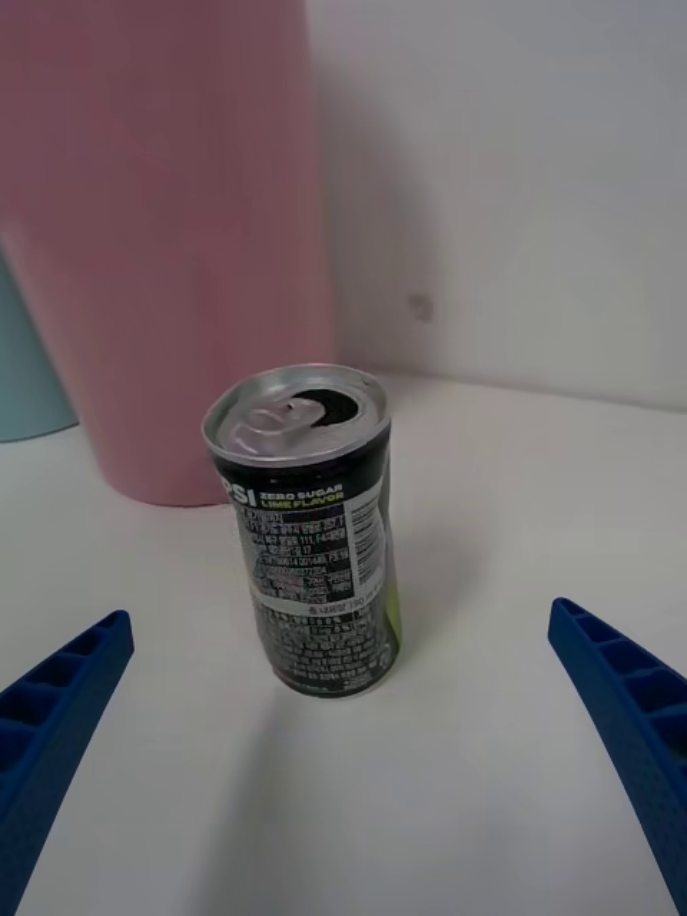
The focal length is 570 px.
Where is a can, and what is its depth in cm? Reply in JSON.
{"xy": [307, 475], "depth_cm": 13.8}
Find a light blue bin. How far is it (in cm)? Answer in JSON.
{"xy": [29, 395], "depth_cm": 35.5}
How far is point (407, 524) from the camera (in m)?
0.266
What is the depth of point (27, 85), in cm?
18.7
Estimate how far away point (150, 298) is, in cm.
23.2
